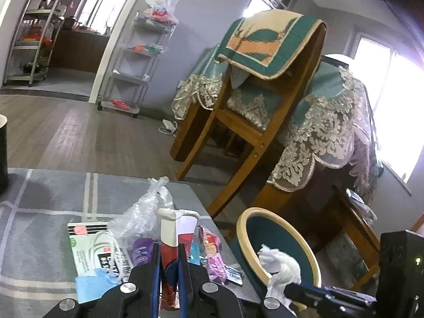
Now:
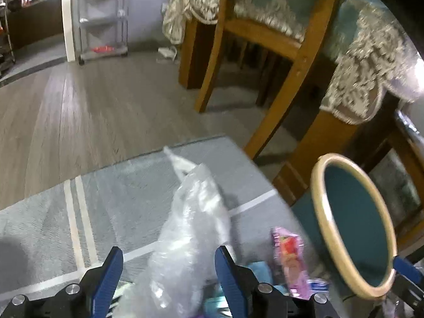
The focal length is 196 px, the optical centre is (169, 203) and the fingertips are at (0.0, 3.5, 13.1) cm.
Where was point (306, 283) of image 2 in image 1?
[221, 261]
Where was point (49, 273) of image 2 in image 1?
[63, 208]
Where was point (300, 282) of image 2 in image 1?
[215, 258]
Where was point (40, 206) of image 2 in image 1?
[68, 177]
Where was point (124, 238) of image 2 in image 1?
[115, 208]
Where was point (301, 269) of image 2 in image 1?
[217, 252]
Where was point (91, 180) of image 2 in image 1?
[103, 177]
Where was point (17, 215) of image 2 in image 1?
[51, 176]
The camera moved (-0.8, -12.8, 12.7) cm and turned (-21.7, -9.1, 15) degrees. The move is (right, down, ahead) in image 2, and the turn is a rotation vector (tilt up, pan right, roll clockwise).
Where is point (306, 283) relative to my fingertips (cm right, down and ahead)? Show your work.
In image 1: (221, 261)
Lens distortion: too large to triangulate
Depth by eye ≈ 14.9 cm
Right of the camera ≈ 13.8 cm
Down from the camera ≈ 8.0 cm
Offset = (right, down, depth) − fingertips = (13.8, 8.0, 14.9) − (0.0, 3.5, 13.1) = (13.8, 4.5, 1.8) cm
Between the fingers? no
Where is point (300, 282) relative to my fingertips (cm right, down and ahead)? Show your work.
In image 1: (215, 258)
Lens distortion: too large to triangulate
Depth by eye ≈ 14.7 cm
Right of the camera ≈ 12.6 cm
Down from the camera ≈ 7.6 cm
Offset = (right, down, depth) − fingertips = (12.6, 7.6, 14.7) − (0.0, 3.5, 13.1) = (12.6, 4.1, 1.6) cm
Between the fingers? no
